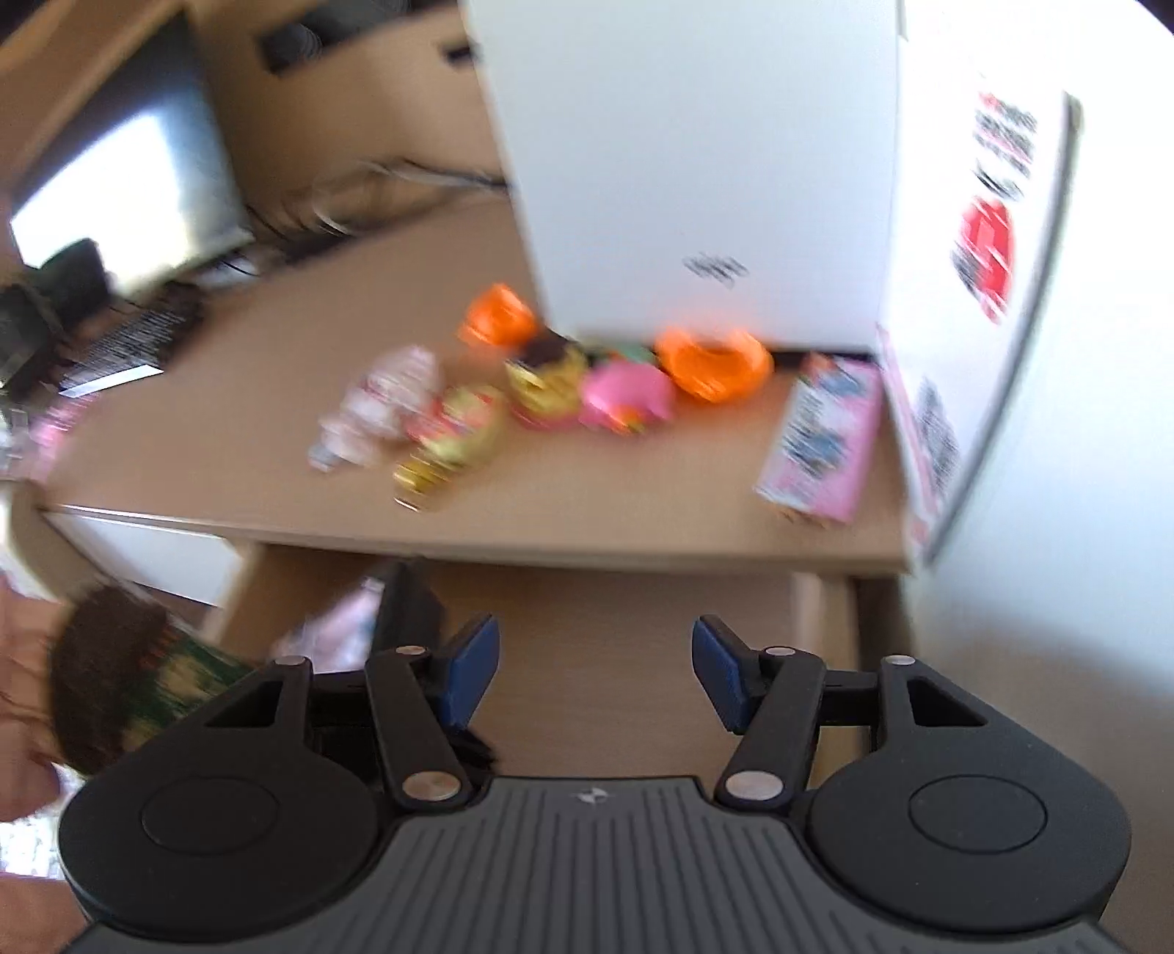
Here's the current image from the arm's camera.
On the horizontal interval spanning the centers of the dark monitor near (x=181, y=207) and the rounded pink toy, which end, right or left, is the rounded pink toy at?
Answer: right
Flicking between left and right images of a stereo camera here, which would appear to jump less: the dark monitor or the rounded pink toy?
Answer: the dark monitor
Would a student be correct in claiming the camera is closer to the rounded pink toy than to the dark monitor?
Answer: yes
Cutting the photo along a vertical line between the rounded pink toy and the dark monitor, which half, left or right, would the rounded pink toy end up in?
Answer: right
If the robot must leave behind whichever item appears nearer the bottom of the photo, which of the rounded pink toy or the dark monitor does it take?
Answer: the dark monitor
